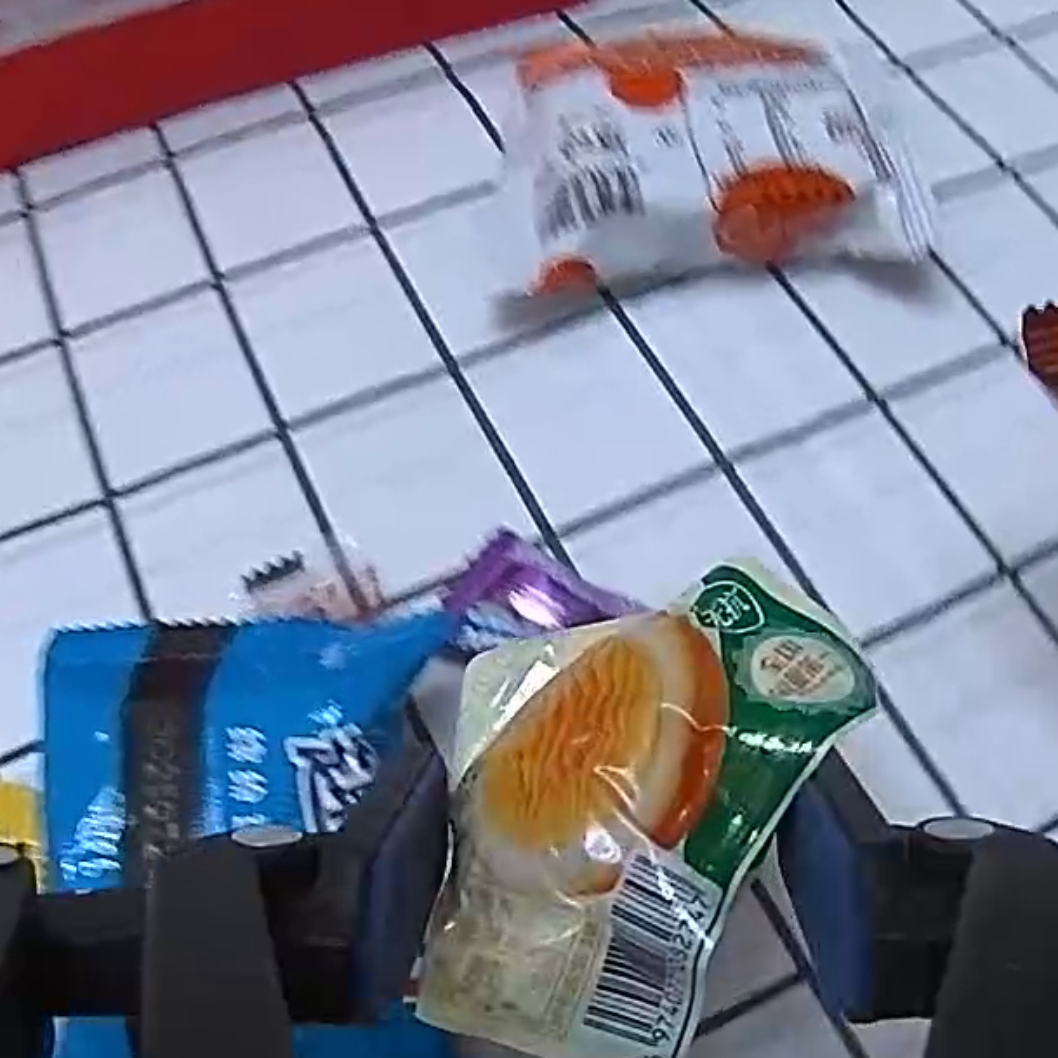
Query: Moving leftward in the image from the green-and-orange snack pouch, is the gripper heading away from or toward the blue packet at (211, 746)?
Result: toward
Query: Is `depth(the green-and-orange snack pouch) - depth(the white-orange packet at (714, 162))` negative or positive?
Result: negative
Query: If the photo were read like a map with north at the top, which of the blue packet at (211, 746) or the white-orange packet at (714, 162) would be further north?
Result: the white-orange packet
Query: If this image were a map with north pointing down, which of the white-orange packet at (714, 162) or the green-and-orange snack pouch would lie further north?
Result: the green-and-orange snack pouch
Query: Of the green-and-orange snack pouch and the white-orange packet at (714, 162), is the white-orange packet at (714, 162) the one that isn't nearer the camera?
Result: yes
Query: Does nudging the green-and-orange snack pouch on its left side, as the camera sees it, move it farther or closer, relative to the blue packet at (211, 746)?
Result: farther
